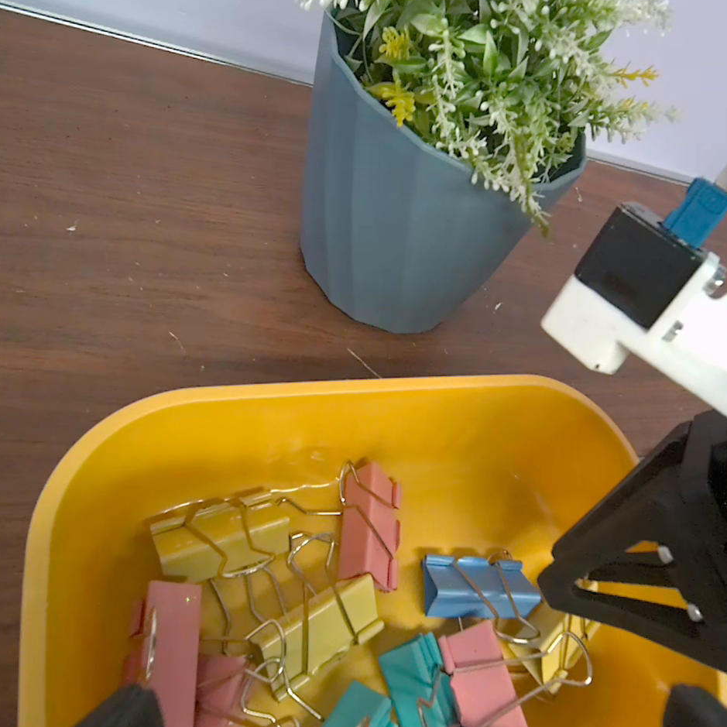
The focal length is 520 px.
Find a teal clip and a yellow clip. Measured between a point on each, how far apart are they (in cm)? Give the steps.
Teal clip: at (421, 694), depth: about 21.3 cm
Yellow clip: at (313, 642), depth: about 20.8 cm
Difference across the image: about 4.9 cm
Depth difference = 21.3 - 20.8 = 0.5 cm
Distance = sqrt(difference across the image^2 + depth difference^2) = sqrt(4.9^2 + 0.5^2) = 4.9 cm
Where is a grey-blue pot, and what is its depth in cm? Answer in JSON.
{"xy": [411, 235], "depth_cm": 24.3}
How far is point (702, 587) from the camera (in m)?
0.17
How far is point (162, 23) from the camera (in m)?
0.38
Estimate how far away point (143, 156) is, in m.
0.31
